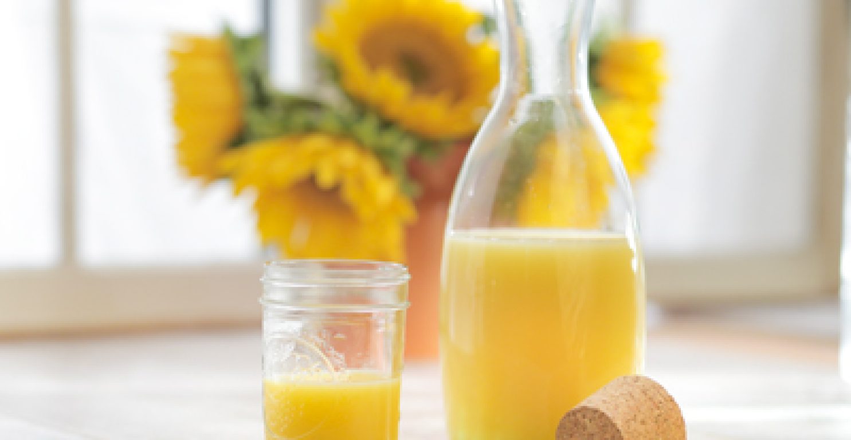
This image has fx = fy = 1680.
(1) What's the distance to the terracotta vase from the camera position?
1) 46.5 inches
2) 82.2 inches
3) 26.3 inches
Solution: 1) 46.5 inches
(2) What's the front-to-back distance from the jar rim near (333,272) to the yellow flower near (322,197), relative to the camera?
1) 5.8 inches
2) 11.5 inches
3) 1.5 inches
4) 2.9 inches
Solution: 2) 11.5 inches
(3) Checking: how far is the spot at pixel (393,182) from my camera right now?
1) 167.2 inches
2) 325.9 inches
3) 85.8 inches
4) 44.0 inches
Solution: 4) 44.0 inches
